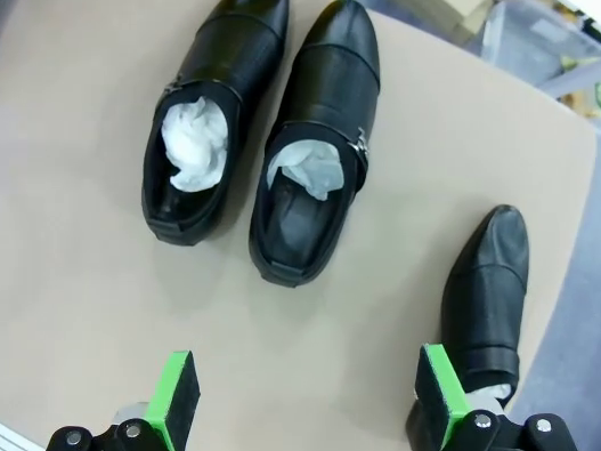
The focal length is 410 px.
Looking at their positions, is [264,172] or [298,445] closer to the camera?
[264,172]

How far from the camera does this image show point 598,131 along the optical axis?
1.196 meters

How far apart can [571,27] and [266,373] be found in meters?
1.542

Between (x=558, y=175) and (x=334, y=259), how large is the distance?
0.275m

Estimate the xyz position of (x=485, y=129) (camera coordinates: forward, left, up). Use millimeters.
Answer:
(400, -194, 102)

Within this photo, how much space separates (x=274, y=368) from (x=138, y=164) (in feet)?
0.794

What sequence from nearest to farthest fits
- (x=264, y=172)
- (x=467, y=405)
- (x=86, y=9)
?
(x=467, y=405), (x=264, y=172), (x=86, y=9)

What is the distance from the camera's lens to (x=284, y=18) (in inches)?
14.09

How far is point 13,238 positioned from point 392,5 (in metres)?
1.316

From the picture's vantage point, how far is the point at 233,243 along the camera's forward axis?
391mm

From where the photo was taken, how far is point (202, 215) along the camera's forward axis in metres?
0.308

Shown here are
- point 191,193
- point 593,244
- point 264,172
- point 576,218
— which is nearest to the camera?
point 264,172

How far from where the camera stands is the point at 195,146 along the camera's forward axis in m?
0.320

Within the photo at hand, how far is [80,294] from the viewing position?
0.385m

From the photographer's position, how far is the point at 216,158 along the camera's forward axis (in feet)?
1.108

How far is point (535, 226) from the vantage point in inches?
15.96

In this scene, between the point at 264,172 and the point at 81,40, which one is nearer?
the point at 264,172

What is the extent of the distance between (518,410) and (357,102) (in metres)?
1.525

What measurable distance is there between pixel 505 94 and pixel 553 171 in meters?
0.103

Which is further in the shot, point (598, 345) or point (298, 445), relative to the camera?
point (598, 345)

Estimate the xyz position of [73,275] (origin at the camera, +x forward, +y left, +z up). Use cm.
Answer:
(38.4, 23.5, -5.1)

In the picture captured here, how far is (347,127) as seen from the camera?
12.15 inches

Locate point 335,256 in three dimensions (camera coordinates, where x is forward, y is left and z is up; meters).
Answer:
(0.396, -0.034, -0.029)
